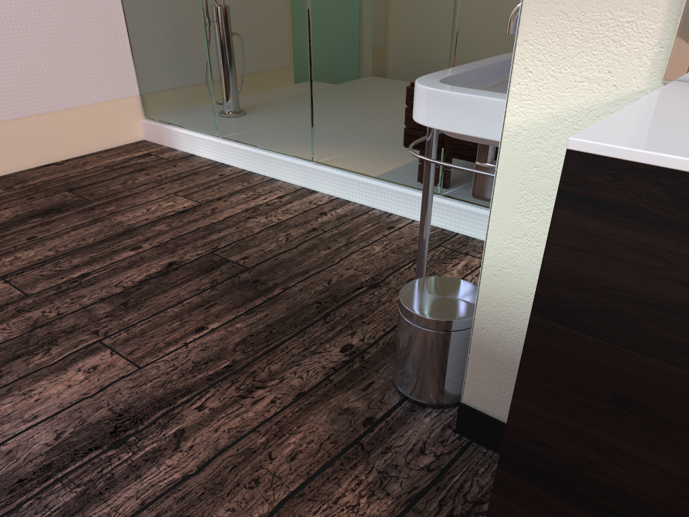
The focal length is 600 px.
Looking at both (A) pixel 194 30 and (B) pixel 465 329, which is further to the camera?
(A) pixel 194 30

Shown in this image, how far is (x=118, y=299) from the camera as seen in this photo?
6.53ft

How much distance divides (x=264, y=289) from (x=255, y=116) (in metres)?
1.25

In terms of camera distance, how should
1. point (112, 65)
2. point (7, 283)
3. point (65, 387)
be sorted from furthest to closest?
point (112, 65) > point (7, 283) > point (65, 387)

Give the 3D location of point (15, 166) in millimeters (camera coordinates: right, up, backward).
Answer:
(-1702, 476, -3130)

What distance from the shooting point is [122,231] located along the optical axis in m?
2.47

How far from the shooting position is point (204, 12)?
293cm

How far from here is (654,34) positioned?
2.77 ft

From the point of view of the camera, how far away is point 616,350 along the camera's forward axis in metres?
0.66

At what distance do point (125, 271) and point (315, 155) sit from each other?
42.1 inches

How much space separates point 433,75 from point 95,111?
8.40 feet

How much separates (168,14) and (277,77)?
0.78 meters

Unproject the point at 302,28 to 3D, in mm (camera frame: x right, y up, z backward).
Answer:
(-178, 973, -2588)

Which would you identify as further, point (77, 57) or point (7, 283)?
point (77, 57)

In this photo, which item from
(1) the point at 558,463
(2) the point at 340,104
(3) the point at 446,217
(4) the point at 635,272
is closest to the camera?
(4) the point at 635,272

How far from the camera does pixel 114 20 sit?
3312mm

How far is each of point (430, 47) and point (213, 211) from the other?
3.75 feet

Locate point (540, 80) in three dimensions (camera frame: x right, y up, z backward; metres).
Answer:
(0.31, 0.28, -0.97)

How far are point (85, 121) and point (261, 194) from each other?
124 cm

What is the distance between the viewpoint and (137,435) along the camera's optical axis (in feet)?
4.72

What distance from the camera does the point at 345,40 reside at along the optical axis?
247cm

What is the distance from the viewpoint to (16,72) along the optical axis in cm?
300

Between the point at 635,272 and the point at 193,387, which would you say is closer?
the point at 635,272
